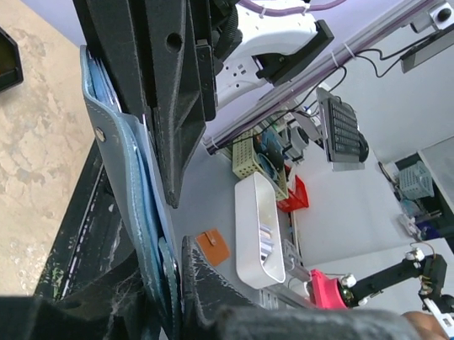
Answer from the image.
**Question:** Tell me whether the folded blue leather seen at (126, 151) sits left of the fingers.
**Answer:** Yes

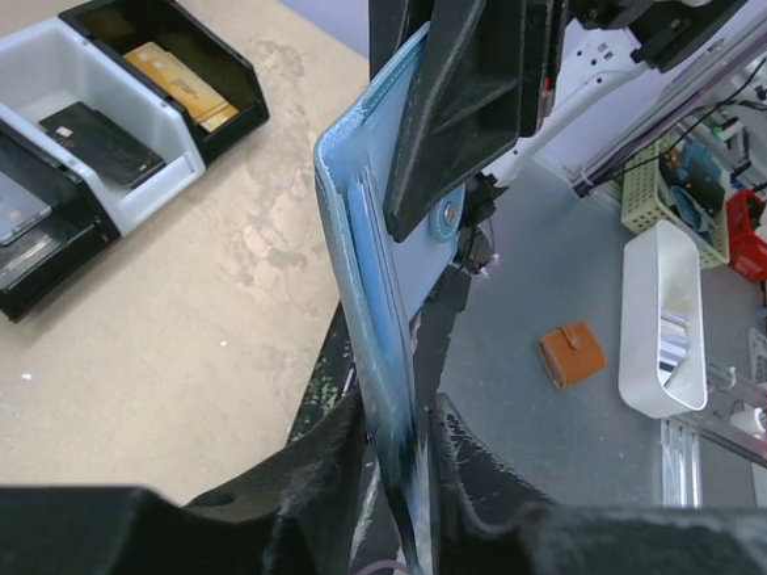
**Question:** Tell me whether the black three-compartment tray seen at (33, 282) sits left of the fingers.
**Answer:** Yes

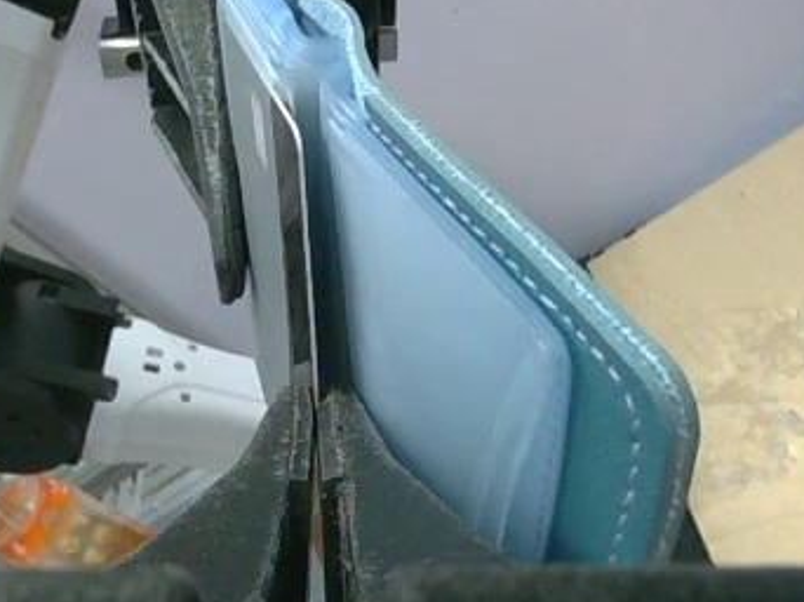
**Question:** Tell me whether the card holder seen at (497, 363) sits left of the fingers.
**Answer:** No

